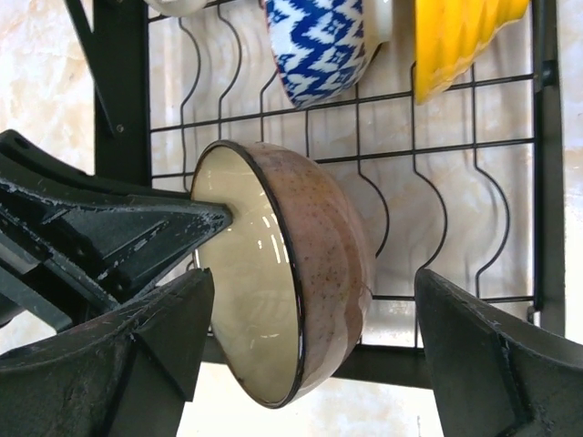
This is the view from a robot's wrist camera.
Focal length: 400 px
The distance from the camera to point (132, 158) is 31.1 cm.
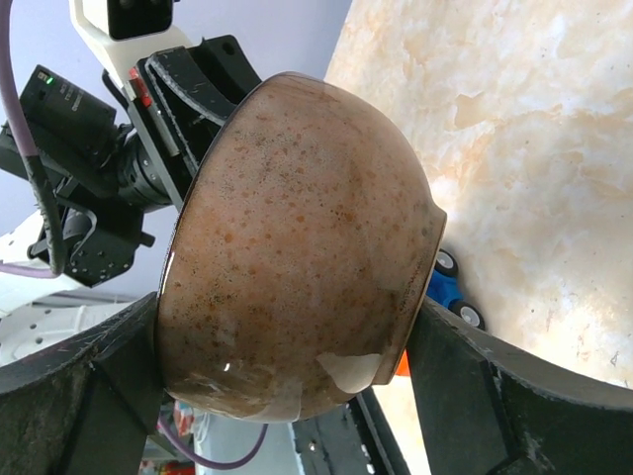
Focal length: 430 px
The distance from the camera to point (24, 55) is 54.8 cm.
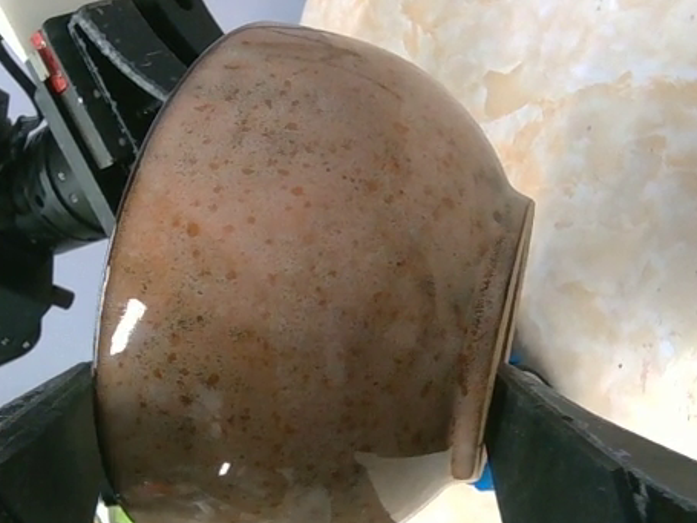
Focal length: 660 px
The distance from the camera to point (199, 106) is 11.9 cm.
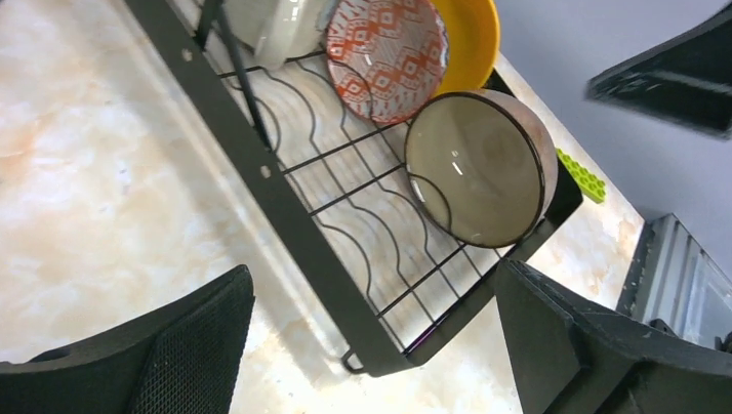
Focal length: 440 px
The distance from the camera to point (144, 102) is 32.9 cm.
